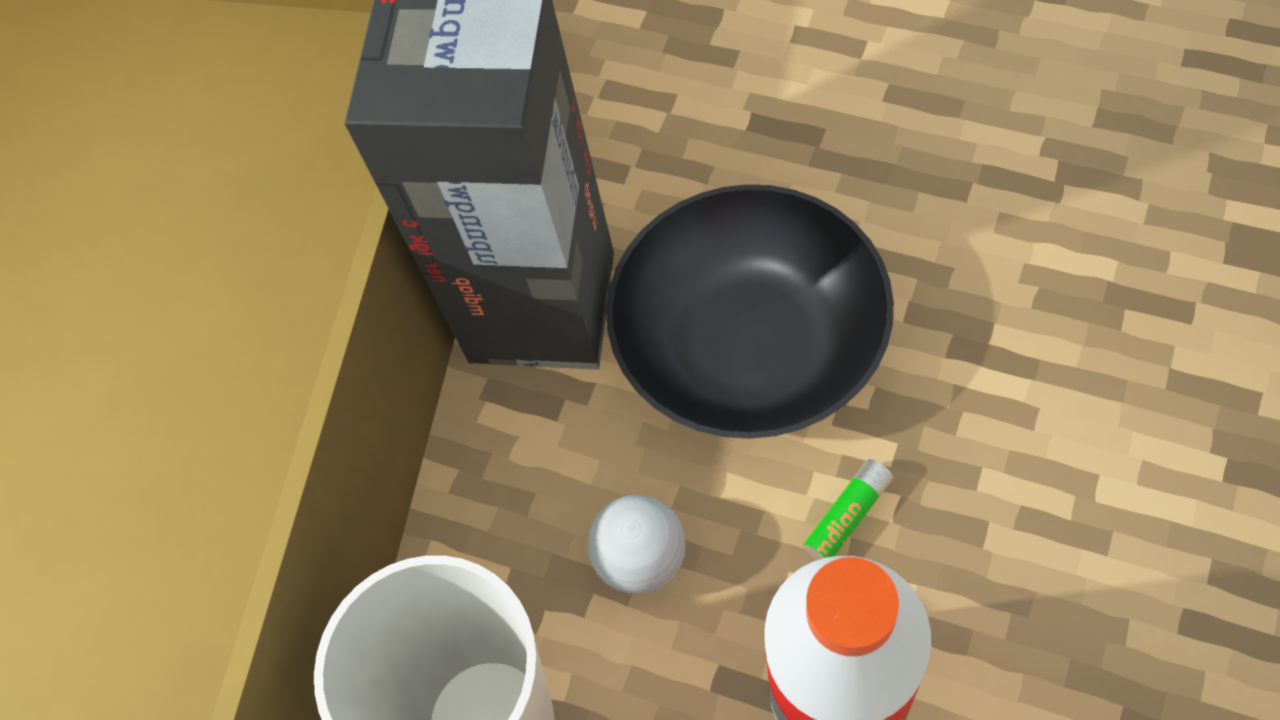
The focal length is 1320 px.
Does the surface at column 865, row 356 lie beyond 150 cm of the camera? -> Nope.
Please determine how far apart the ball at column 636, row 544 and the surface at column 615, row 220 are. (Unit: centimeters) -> Roughly 19.1 cm in a straight line.
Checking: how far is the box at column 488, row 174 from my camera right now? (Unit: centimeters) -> Roughly 49.1 cm.
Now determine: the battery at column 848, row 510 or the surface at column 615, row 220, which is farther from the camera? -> Probably the surface at column 615, row 220.
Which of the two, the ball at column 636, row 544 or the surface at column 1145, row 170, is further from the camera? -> I'd go with the surface at column 1145, row 170.
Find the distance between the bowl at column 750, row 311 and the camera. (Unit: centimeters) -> Around 64.1 cm.
